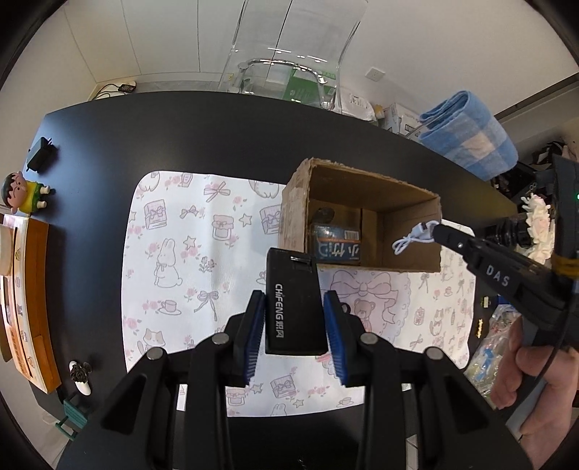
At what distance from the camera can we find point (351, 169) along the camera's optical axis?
8.47 inches

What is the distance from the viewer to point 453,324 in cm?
40.5

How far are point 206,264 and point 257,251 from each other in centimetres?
7.5

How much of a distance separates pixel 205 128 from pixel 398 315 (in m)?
0.473

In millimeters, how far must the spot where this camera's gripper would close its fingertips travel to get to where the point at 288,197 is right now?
158

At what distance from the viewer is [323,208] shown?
31.6cm

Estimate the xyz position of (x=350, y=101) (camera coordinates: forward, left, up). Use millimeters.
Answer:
(1045, -318, 778)

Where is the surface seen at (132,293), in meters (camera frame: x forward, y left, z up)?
(0.257, 0.237, -0.081)

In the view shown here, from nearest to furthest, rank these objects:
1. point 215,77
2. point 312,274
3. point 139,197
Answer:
1. point 312,274
2. point 139,197
3. point 215,77

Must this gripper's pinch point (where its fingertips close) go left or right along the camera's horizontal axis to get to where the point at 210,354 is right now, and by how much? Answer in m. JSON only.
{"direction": "left", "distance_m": 0.028}

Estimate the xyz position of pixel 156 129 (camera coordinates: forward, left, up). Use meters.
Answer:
(0.288, 0.232, 0.184)

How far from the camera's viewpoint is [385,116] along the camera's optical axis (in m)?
1.158

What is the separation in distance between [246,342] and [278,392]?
1.000 ft

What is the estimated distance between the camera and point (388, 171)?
0.388m

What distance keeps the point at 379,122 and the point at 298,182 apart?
1.306m

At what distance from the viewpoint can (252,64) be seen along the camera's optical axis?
66.5 centimetres

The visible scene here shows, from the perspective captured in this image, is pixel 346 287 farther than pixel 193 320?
Yes

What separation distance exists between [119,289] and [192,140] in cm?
26.0

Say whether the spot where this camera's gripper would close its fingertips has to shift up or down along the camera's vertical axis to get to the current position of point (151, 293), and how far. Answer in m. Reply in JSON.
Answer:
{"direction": "down", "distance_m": 0.043}

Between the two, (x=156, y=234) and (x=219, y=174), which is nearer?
(x=156, y=234)

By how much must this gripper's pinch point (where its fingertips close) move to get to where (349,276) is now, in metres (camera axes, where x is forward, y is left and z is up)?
(0.213, -0.090, -0.026)

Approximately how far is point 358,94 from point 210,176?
121.1 cm

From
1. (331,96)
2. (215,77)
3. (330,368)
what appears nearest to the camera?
(330,368)

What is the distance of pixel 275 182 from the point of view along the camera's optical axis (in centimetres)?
33.0

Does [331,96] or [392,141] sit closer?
[392,141]

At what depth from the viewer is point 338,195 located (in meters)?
0.303

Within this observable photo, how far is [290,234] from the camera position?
0.236m
